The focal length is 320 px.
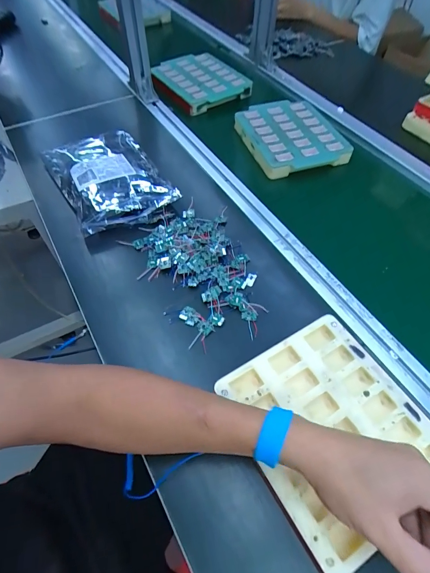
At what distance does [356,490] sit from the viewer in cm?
23.3

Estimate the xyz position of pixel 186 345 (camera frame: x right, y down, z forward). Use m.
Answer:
(-0.037, 0.075, 0.411)

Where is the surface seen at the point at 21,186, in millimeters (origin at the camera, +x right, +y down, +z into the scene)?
(-413, -214, 686)

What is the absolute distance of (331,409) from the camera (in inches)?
13.73

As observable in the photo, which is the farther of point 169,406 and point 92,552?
point 92,552

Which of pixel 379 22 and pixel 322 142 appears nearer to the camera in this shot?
pixel 322 142

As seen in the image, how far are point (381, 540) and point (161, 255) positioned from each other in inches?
15.67

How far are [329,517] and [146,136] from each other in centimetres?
83.9

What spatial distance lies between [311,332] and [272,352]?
5.6 centimetres

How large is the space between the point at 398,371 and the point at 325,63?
2.987 ft

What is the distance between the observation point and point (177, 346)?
1.350 feet

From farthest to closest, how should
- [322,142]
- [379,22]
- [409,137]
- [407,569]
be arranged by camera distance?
[379,22]
[409,137]
[322,142]
[407,569]

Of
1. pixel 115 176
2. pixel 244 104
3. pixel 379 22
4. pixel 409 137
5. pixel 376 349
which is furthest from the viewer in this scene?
pixel 379 22

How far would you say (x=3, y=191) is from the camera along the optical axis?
71.2cm

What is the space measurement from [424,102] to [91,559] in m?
0.943

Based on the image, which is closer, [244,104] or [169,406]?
[169,406]

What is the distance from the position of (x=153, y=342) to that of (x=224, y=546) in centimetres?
22.9

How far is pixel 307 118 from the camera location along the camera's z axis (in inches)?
27.05

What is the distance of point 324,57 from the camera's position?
91.1 cm

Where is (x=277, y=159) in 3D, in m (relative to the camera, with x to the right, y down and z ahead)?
(0.119, -0.243, 0.613)

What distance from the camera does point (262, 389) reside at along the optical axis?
0.358 meters

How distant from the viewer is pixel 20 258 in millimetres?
1384

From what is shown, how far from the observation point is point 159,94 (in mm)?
808
